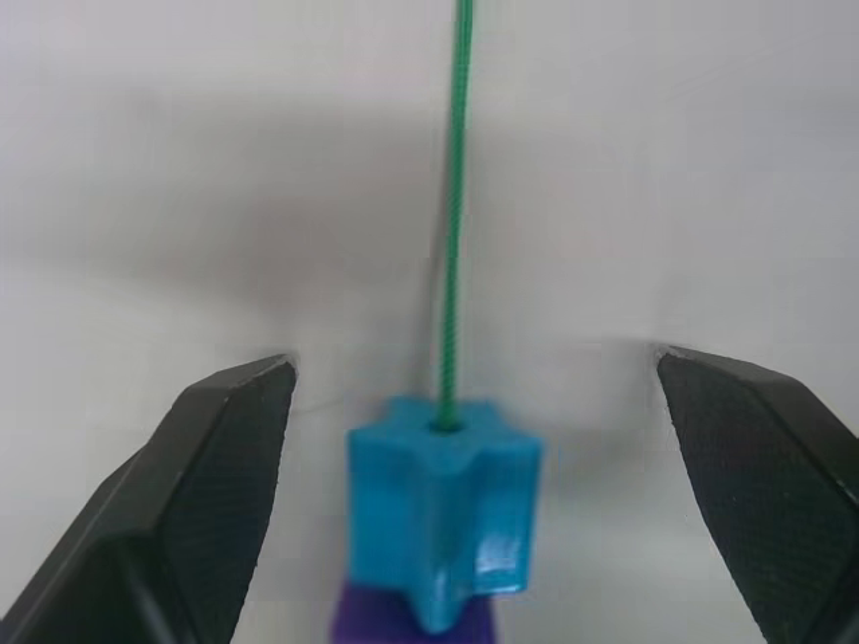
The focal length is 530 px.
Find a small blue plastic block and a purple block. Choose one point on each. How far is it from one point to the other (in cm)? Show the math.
Small blue plastic block: at (443, 503), depth ≈ 8.0 cm
Purple block: at (371, 616), depth ≈ 8.9 cm
Offset in the image plane ≈ 2.5 cm
Depth offset = 8.9 − 8.0 = 0.9 cm
Distance = √(offset in the image plane² + depth offset²) = √(2.5² + 0.9²) = 2.7 cm
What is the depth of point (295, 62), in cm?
9.0
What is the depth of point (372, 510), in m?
0.087
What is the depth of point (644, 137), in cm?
9.2
